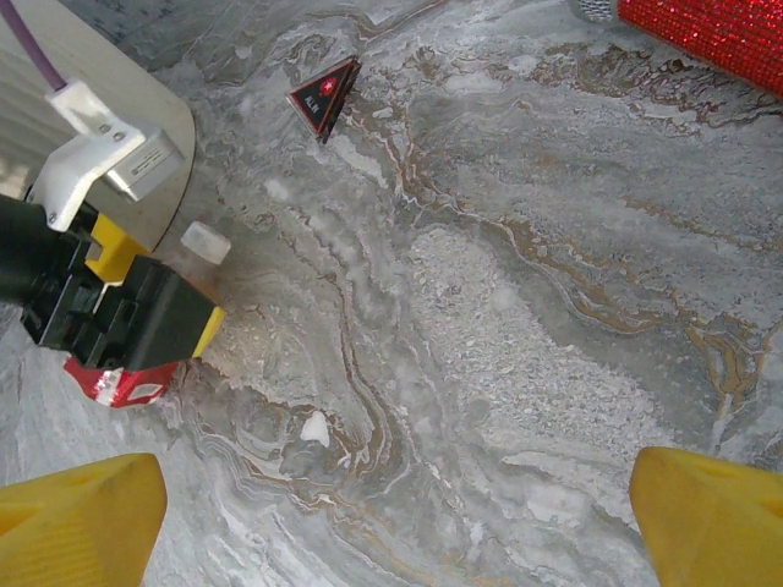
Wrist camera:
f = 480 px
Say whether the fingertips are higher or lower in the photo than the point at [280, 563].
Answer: Higher.
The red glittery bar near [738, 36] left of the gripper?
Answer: No.
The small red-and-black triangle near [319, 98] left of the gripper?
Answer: Yes.
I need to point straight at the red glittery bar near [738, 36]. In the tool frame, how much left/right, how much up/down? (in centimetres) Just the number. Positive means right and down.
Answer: (12.8, -8.4)
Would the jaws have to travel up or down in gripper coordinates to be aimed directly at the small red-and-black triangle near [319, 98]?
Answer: up
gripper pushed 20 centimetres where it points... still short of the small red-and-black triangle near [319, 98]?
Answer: Yes.
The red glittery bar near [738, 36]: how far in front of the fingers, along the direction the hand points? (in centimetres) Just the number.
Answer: 13.1
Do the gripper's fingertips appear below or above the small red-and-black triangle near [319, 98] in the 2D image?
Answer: Below.
